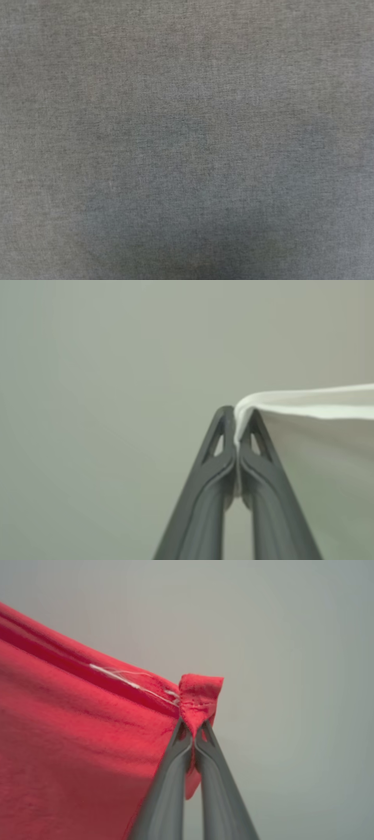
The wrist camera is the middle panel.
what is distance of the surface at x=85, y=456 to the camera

Its depth is about 39.4 cm.

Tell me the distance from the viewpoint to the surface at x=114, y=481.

I'd estimate 40.1 cm.

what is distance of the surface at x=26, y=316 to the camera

Close to 35.7 cm.

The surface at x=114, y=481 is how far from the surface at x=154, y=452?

roughly 6.0 cm

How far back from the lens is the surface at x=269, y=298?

The camera is 34.7 cm from the surface at x=269, y=298.

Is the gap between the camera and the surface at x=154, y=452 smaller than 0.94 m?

Yes

